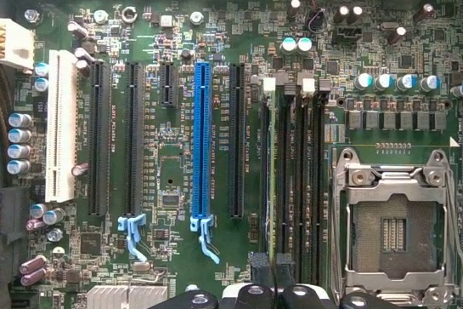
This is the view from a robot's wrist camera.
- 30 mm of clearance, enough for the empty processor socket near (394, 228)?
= No
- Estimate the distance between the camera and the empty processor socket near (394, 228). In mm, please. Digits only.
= 202
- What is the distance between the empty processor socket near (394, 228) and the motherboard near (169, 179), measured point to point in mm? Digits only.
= 140
